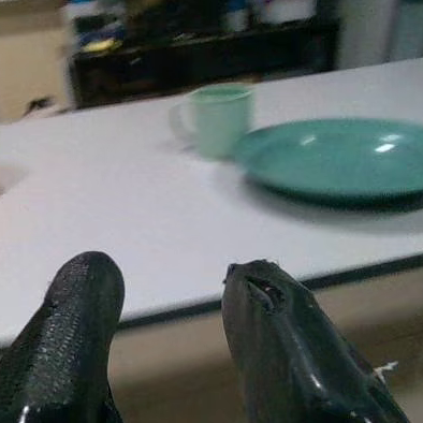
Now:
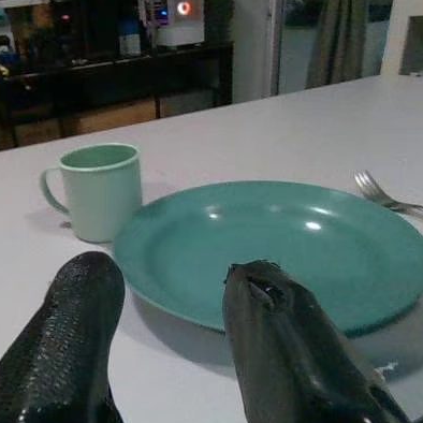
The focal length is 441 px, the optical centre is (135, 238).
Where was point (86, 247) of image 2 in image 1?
[204, 161]
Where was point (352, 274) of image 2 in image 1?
[410, 177]
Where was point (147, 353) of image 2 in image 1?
[251, 212]
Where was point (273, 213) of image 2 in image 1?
[352, 141]
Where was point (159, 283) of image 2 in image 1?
[261, 175]
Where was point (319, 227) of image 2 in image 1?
[390, 150]
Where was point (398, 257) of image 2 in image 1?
out of view
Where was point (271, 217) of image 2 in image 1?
[352, 143]
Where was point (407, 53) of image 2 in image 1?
out of view
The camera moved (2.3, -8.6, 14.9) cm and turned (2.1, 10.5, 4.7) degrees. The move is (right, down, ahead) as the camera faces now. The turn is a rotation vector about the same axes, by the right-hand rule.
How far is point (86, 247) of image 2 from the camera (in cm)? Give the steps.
Match in image 1: (204, 161)
Lens distortion: small
With the camera's turn undone = (204, 161) rotated by (-2.1, -10.5, -4.7) degrees = (117, 176)
Shift in y = 176 − 247 = -71 px
Pixels from centre = 176 − 238 = -62 px
Depth = (focal length × move down − pixels from centre × move ahead) ÷ shift = (441 × (-8.6) − (-62) × 14.9) ÷ (-71) = (-3792.6 − (-923.8)) ÷ (-71) = -2868.8 ÷ (-71) = 40.4 cm
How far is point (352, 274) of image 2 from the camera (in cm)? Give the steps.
Match in image 1: (410, 177)
Lens distortion: small
With the camera's turn undone = (410, 177) rotated by (-2.1, -10.5, -4.7) degrees = (303, 181)
Shift in y = 181 − 274 = -93 px
Pixels from centre = 181 − 238 = -57 px
Depth = (focal length × move down − pixels from centre × move ahead) ÷ shift = (441 × (-8.6) − (-57) × 14.9) ÷ (-93) = (-3792.6 − (-849.3)) ÷ (-93) = -2943.3 ÷ (-93) = 31.6 cm
